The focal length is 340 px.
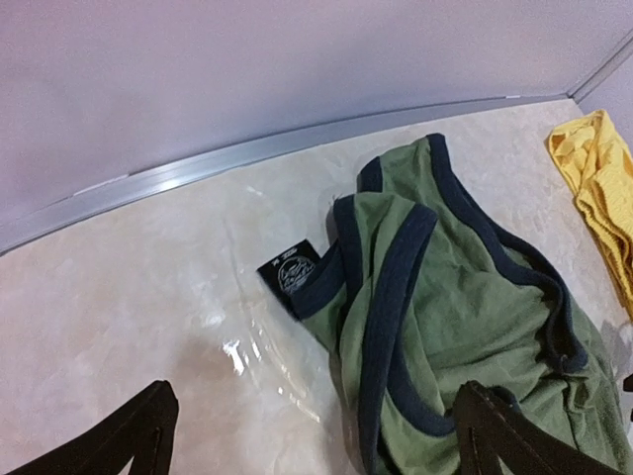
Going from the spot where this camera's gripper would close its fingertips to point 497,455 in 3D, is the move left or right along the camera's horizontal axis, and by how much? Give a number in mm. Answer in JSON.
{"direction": "right", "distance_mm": 49}

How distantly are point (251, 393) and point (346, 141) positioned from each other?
19.9 cm

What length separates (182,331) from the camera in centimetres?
18.0

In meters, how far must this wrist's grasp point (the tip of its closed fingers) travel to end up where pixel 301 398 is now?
0.10

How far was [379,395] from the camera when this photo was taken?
163 mm

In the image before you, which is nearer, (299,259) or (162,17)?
(162,17)

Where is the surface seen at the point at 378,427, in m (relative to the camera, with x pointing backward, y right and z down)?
(-0.162, 0.035, 0.108)

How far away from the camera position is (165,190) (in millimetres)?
209

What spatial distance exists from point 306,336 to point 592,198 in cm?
39.2

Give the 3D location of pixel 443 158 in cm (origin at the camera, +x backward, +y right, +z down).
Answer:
(-24.9, 10.2, -5.8)

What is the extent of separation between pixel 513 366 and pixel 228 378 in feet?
0.67

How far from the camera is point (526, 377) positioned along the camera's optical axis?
0.20m

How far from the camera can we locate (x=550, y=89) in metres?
0.43

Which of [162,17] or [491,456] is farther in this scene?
[162,17]

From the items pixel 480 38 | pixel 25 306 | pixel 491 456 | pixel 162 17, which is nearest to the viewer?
pixel 491 456

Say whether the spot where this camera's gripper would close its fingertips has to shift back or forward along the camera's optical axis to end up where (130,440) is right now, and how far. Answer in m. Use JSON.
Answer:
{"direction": "back", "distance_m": 0.028}

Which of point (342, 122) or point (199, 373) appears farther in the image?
point (342, 122)

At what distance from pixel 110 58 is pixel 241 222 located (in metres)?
0.13

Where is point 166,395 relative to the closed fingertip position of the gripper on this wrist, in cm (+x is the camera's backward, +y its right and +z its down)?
(0.4, -4.6, -0.3)

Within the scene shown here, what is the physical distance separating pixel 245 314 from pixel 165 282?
0.171ft

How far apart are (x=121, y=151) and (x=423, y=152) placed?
219 mm

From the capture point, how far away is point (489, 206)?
0.935ft

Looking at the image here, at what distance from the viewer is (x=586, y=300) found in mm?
283

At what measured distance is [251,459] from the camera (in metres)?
0.16

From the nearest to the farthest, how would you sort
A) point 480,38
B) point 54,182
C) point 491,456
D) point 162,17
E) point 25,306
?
point 491,456
point 162,17
point 25,306
point 54,182
point 480,38

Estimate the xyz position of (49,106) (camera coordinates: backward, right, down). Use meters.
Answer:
(-0.129, -0.138, -0.066)

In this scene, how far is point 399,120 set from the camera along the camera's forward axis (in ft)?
0.96
